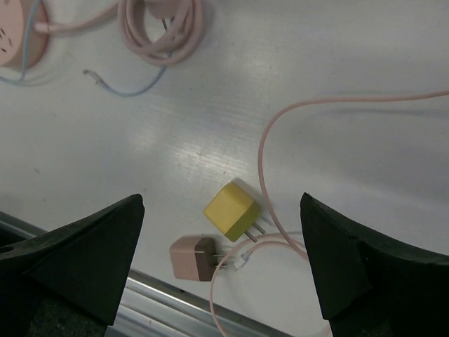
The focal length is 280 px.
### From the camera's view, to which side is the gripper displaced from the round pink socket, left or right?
Right.

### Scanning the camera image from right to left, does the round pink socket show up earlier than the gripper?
No.

